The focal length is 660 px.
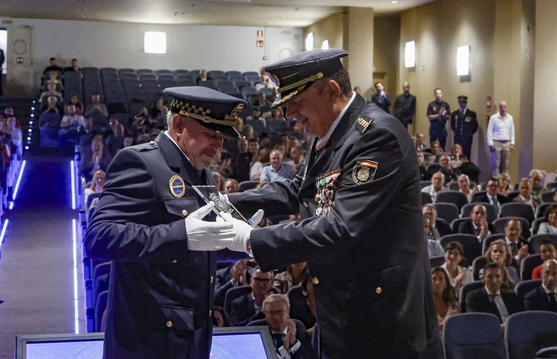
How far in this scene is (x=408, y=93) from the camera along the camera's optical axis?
14.0 meters

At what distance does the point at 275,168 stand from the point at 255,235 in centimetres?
605

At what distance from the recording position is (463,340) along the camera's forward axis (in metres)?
4.56

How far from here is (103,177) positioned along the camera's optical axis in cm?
696

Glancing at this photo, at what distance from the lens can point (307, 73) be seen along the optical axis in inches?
77.1

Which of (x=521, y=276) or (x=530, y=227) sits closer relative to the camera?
(x=521, y=276)

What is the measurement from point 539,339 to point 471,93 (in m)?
8.91

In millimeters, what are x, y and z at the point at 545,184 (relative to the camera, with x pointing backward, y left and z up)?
(-10844, -4408, -80)

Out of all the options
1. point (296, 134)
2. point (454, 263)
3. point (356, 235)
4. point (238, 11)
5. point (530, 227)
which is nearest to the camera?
point (356, 235)

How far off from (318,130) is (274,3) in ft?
42.6

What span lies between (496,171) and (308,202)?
33.5 feet

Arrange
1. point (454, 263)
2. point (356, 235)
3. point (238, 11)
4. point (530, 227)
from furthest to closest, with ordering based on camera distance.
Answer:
point (238, 11) > point (530, 227) > point (454, 263) > point (356, 235)

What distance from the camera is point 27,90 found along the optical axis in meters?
17.9

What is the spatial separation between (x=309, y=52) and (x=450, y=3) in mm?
12415

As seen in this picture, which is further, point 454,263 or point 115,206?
point 454,263

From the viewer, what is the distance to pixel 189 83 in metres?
15.5

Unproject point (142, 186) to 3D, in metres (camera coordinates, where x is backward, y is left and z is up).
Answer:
(-1.97, 0.41, -0.02)

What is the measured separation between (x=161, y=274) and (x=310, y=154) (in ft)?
2.02

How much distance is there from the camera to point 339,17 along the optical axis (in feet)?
51.4

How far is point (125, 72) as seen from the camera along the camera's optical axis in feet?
56.2

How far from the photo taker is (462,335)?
15.0 feet

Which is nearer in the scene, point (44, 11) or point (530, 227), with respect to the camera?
point (530, 227)

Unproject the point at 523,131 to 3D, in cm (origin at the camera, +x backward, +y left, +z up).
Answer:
(-1142, -426, 84)
